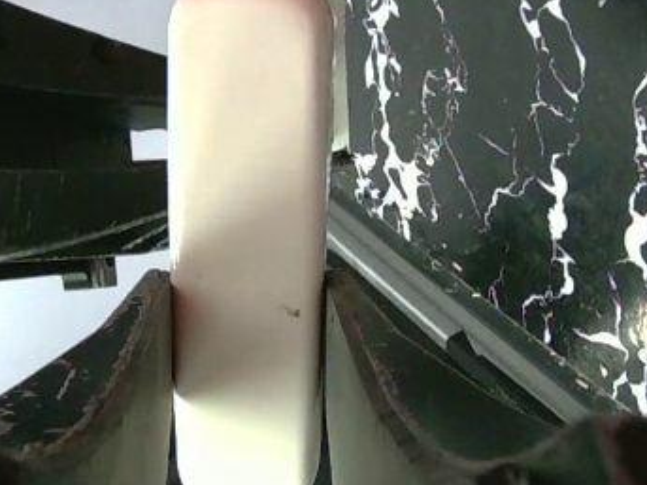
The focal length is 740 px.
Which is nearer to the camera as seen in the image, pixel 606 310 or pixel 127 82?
pixel 127 82

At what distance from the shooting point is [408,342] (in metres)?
0.10

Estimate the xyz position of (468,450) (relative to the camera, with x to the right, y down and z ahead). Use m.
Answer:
(0.012, 0.018, 0.065)

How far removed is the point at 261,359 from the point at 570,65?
0.16 metres

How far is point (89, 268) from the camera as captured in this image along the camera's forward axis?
23.8cm

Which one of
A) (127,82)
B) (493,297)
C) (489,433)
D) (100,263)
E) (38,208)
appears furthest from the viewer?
(493,297)

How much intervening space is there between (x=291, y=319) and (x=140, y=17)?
47.4 centimetres

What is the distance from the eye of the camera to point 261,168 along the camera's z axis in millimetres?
123

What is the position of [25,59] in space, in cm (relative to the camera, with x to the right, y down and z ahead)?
(-7.4, -4.5, 17.5)

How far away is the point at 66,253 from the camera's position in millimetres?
190

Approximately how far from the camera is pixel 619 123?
9.10 inches

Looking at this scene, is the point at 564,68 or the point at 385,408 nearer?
the point at 385,408

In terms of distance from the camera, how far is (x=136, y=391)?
0.10m

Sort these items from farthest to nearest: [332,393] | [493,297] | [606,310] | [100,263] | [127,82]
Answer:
[493,297] > [606,310] > [100,263] > [127,82] > [332,393]

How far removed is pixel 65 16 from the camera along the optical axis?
52.1cm

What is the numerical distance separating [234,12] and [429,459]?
0.254 ft

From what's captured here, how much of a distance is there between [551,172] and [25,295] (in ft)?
1.61

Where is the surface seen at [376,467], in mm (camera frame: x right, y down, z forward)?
(6, 27, 91)

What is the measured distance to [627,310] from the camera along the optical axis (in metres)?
0.26

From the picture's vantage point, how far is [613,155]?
238 mm

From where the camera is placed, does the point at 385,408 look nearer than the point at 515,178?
Yes

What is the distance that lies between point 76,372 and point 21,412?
1.4 centimetres

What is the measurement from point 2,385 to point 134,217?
0.53 meters
